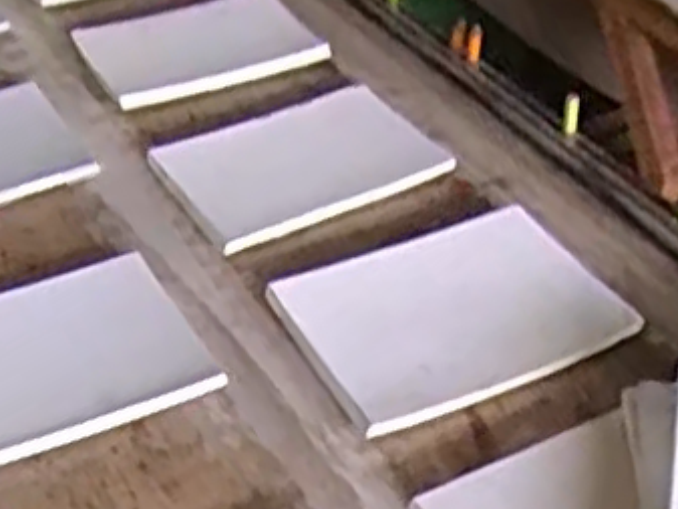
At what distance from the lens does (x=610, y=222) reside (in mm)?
1132

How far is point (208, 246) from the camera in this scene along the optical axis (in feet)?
3.589

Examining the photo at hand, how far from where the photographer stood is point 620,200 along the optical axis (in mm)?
1136

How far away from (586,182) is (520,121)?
0.101m

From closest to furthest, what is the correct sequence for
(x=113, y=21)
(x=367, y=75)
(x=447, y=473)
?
(x=447, y=473), (x=367, y=75), (x=113, y=21)

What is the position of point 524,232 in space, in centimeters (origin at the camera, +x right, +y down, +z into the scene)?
(16.8, -2.0, 107.3)

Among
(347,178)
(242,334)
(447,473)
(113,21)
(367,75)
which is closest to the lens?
(447,473)

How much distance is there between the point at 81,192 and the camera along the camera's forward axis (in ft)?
3.798

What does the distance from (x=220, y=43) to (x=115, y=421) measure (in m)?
0.589

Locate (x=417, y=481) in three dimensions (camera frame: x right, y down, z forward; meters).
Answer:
(0.060, 0.173, 0.886)

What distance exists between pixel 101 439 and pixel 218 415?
93 millimetres

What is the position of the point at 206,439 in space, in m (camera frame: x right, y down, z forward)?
(-0.105, 0.146, 0.917)

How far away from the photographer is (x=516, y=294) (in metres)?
1.020

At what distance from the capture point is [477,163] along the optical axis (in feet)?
3.964

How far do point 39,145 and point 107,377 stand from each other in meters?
0.354

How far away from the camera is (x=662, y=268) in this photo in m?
1.074

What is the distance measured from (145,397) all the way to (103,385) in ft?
0.119

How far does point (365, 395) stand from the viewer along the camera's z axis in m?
0.935

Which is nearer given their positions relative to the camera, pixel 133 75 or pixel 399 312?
pixel 399 312

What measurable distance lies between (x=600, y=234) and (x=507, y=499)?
0.377m

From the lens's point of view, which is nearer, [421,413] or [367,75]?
[421,413]

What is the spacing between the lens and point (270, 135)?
125.0cm

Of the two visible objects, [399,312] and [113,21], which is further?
[113,21]
